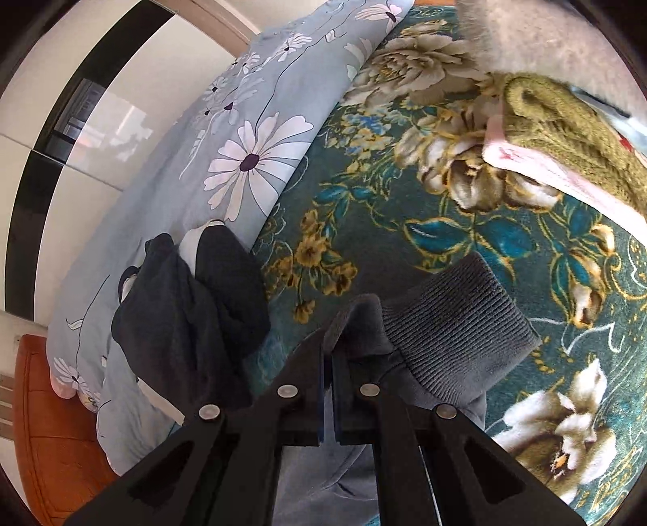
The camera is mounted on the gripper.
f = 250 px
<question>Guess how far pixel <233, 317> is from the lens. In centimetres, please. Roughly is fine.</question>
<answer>29 centimetres.</answer>
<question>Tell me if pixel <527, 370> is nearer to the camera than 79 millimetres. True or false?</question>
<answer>false</answer>
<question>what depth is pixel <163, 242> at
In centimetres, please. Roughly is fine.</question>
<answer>Depth: 33 centimetres.</answer>
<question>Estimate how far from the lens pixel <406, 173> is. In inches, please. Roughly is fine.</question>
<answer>10 inches, roughly.</answer>
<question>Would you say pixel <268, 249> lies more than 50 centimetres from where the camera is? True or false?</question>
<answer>false</answer>
